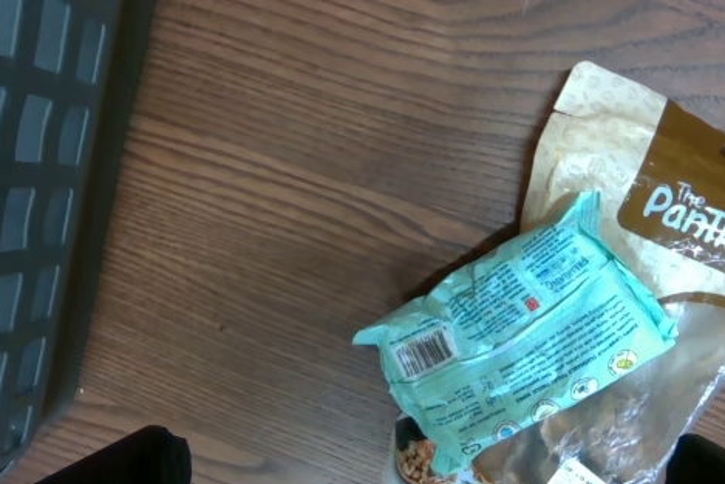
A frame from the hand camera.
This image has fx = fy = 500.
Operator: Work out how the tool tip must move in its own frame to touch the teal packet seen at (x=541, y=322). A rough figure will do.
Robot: 5 centimetres to the right; 4 centimetres down; 11 centimetres forward
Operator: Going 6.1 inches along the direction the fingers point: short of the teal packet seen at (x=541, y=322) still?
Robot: nope
